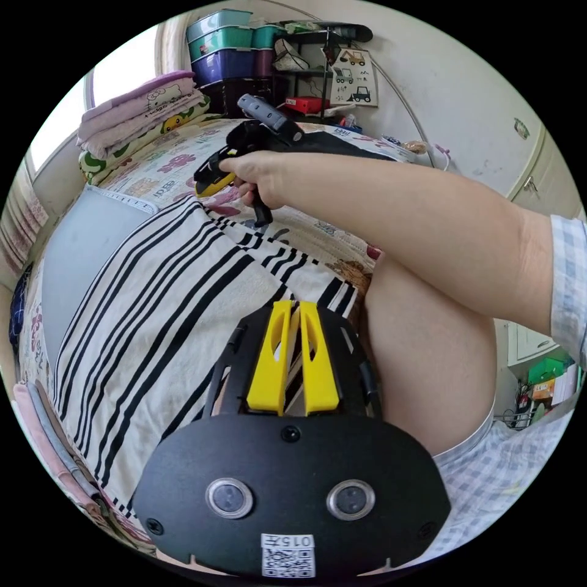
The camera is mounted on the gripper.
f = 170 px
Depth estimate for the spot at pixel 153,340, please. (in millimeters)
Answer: Around 211 millimeters.
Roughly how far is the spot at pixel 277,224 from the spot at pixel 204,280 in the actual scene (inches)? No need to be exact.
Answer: Around 9 inches.
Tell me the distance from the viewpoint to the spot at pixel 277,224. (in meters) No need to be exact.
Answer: Around 0.39 meters.
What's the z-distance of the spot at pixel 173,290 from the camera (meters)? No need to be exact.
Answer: Around 0.25 meters.
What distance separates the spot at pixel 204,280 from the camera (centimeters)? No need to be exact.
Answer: Around 27 centimeters.
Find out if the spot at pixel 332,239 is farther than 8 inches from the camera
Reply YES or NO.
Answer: YES.
